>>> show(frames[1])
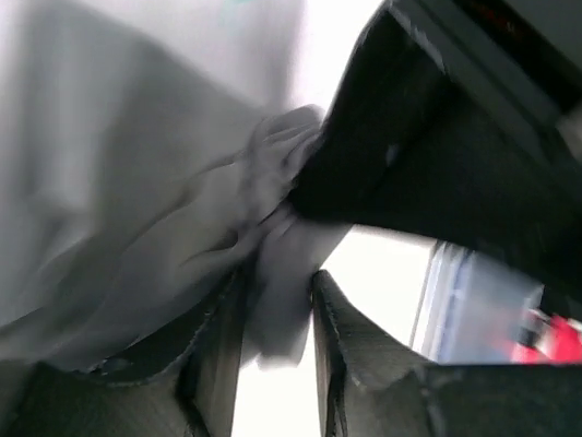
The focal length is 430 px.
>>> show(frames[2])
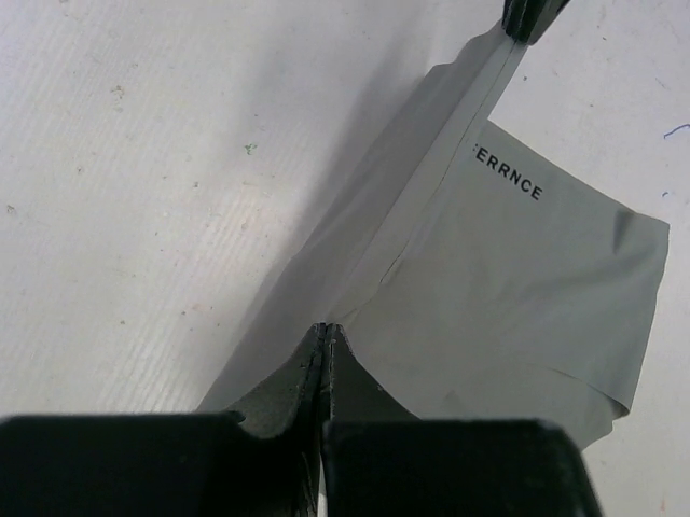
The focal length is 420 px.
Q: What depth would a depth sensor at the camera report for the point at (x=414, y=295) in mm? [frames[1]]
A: 304
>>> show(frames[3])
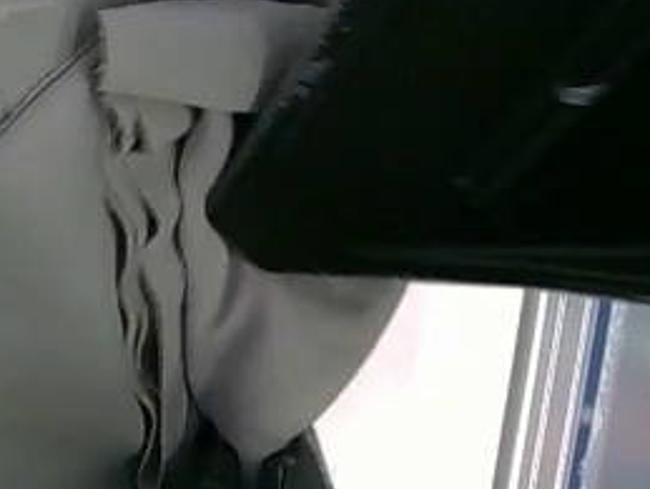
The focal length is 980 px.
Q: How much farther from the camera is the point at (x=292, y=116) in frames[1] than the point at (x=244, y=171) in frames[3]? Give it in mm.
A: 45
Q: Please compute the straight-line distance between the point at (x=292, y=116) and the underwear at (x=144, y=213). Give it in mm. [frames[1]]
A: 70
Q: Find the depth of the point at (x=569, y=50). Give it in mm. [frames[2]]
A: 261
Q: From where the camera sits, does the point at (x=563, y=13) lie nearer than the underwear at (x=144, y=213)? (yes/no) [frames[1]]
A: Yes
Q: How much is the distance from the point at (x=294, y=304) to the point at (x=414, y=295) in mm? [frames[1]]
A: 174
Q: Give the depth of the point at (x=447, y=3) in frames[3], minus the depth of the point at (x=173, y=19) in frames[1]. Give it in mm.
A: -22
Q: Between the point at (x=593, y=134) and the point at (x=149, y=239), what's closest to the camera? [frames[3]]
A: point at (x=593, y=134)
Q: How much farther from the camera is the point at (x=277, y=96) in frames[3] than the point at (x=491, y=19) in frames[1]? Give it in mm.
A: 34
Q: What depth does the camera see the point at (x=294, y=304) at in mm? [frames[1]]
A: 156
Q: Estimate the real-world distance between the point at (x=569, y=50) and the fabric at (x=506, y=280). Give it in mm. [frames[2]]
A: 152
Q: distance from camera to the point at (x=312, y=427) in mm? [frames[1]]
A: 225
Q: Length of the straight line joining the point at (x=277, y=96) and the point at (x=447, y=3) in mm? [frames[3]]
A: 25
